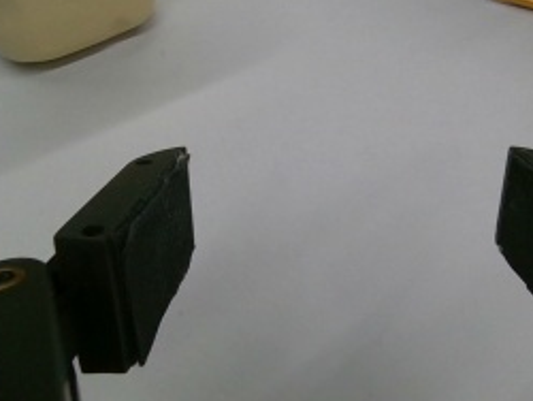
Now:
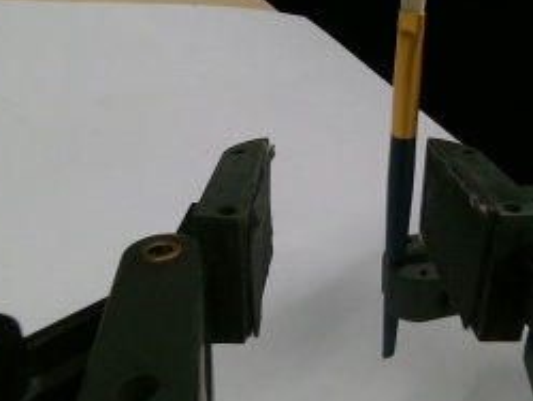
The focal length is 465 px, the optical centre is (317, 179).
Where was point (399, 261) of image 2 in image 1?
moved
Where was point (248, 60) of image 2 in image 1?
out of view
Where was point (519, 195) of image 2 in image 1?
on the gripper
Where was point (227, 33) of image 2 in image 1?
out of view
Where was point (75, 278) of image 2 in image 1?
[351, 24]
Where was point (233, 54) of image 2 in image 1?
out of view
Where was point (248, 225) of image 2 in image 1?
on the gripper
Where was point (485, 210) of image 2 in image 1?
on the gripper
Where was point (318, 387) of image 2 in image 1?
out of view
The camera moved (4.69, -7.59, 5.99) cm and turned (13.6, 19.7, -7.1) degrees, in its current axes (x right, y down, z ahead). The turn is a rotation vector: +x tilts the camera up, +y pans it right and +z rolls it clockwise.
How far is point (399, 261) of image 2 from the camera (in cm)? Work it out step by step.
In image 1: it moved, so can't triangulate
Depth ≈ 16.1 cm
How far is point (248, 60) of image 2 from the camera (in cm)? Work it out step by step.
In image 1: out of view, so can't triangulate
Depth ≈ 46.8 cm
